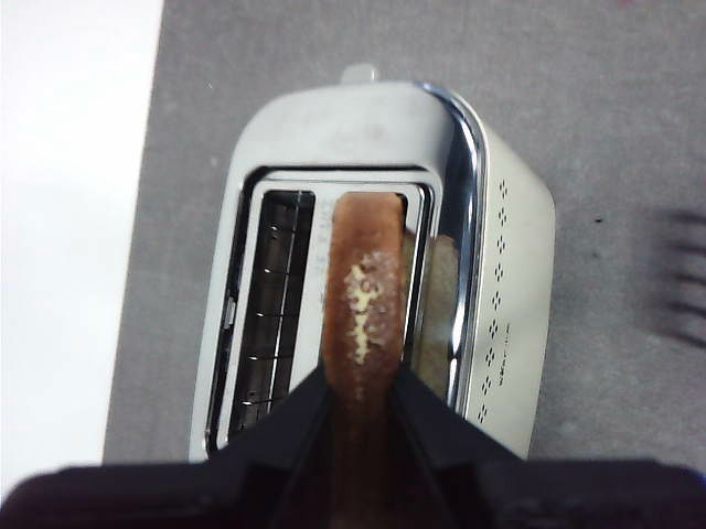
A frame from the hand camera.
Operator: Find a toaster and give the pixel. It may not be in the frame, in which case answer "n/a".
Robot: <507, 287>
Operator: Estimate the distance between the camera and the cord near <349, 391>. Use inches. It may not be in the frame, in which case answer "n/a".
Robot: n/a
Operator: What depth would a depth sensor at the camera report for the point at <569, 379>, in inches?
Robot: 13.9 inches
